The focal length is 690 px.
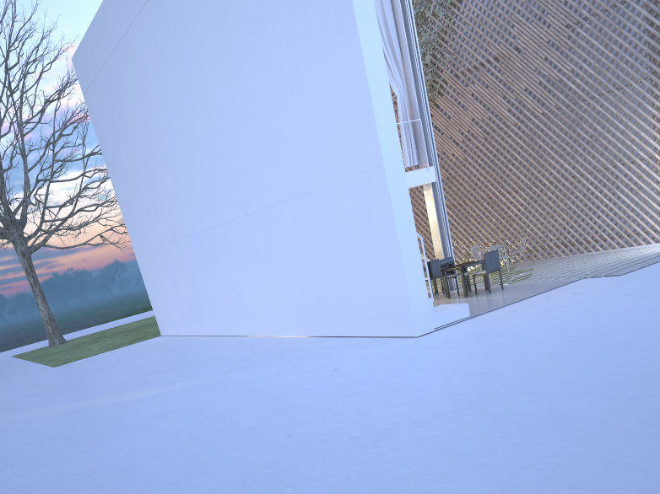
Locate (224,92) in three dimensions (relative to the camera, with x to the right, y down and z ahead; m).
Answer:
(-1.09, -1.49, 8.22)

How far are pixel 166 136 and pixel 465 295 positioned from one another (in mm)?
4505

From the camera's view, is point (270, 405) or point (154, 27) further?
point (154, 27)

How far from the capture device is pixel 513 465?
104 inches

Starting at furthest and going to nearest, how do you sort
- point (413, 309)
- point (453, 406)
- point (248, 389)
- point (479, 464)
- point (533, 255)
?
point (533, 255) → point (413, 309) → point (248, 389) → point (453, 406) → point (479, 464)

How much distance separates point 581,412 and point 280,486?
1.41m

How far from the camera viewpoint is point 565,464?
2.52m

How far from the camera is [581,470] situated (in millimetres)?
2430

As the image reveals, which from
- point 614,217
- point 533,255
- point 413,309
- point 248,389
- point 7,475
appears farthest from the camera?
point 533,255

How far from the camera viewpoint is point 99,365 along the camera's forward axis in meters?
10.3

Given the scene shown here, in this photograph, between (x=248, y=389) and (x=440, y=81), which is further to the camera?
(x=440, y=81)

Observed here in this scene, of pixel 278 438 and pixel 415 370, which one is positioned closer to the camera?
pixel 278 438

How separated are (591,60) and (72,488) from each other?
7502 mm

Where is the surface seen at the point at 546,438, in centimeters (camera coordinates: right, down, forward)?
(92, 77, 286)

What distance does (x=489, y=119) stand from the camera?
33.6 feet

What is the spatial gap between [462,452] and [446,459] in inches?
3.4

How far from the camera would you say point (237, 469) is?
136 inches

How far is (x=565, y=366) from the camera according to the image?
3980 mm

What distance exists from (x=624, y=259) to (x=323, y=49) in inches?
148

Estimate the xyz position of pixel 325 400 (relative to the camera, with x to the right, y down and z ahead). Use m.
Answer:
(-0.03, 0.97, 4.55)

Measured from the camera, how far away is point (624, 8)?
858cm

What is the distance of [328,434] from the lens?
371 centimetres

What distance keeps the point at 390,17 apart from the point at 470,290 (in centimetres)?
296
